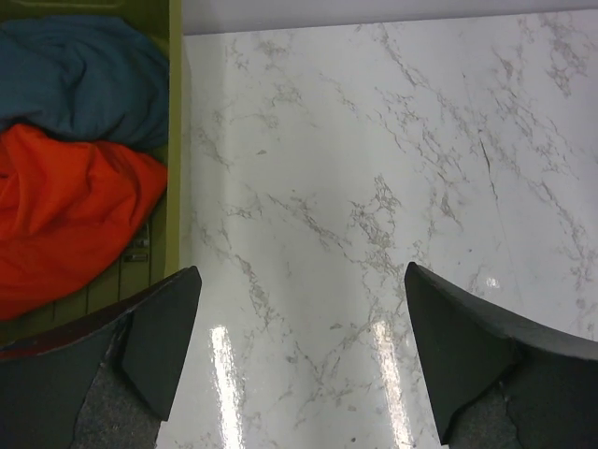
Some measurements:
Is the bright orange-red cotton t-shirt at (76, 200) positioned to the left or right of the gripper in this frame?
left
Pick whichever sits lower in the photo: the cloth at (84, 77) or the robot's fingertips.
the robot's fingertips
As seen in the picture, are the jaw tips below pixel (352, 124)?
yes
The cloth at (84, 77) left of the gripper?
yes
